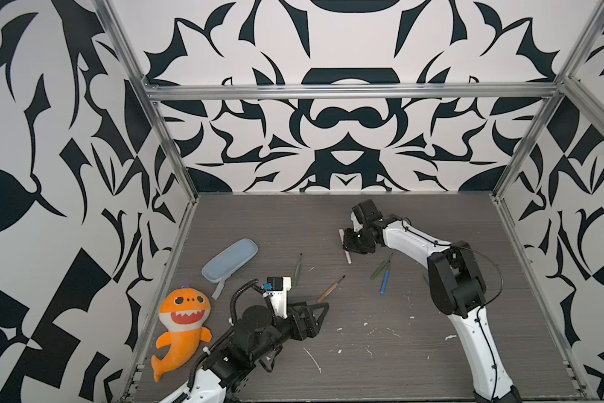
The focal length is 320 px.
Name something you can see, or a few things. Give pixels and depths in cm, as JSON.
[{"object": "orange brown pen", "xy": [334, 286], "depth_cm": 98.1}]
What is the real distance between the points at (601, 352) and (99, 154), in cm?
133.2
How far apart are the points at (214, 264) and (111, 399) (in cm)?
41.9
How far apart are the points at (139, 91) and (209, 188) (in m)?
0.421
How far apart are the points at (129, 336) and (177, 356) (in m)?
0.195
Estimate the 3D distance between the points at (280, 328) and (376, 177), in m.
0.750
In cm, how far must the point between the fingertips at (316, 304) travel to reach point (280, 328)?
12.7
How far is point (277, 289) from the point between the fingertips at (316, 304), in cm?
13.0
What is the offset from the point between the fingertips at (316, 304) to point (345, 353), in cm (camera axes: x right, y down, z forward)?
7.6, 14.6, 7.0
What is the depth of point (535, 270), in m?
1.087
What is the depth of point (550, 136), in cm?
101.9
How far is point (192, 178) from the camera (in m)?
1.243
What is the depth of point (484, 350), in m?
0.646
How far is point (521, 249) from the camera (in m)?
1.152
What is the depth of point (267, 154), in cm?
115.4
